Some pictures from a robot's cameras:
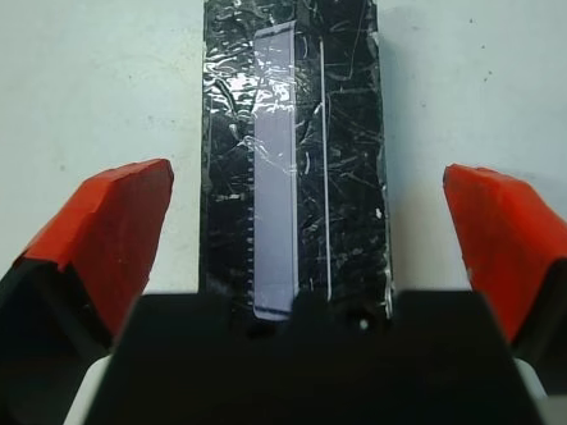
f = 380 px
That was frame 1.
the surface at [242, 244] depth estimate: 10.9 cm
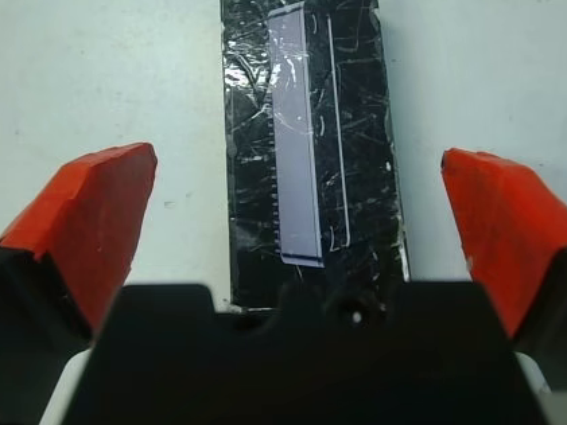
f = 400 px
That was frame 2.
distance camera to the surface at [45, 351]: 8.2 cm
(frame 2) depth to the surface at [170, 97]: 16.6 cm
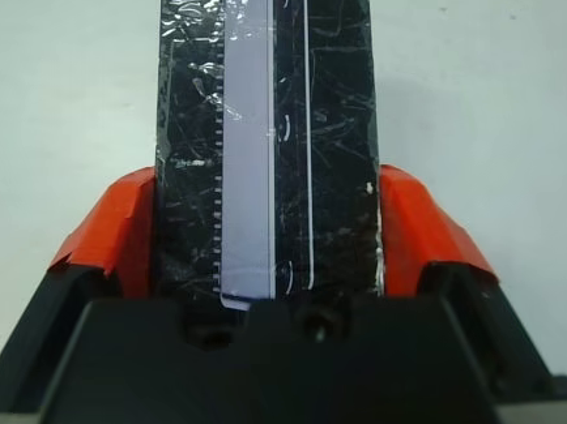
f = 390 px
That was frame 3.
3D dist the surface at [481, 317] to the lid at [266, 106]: 7.3 cm
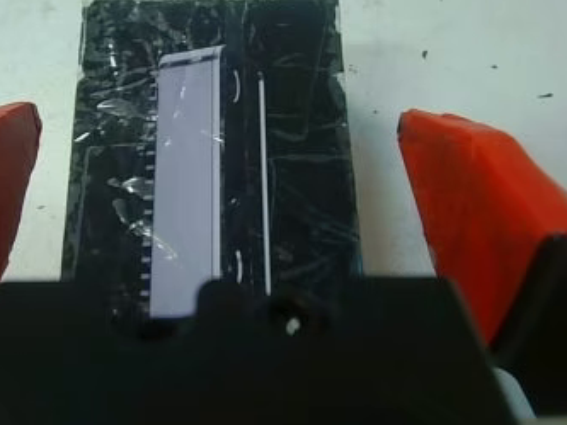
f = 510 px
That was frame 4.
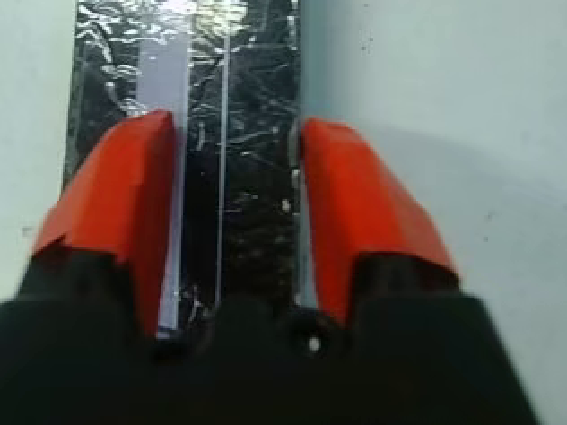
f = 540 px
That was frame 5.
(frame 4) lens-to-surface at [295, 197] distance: 10.5 cm
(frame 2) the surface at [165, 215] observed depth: 16.0 cm
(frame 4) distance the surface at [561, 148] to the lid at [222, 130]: 8.9 cm
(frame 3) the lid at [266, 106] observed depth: 10.9 cm
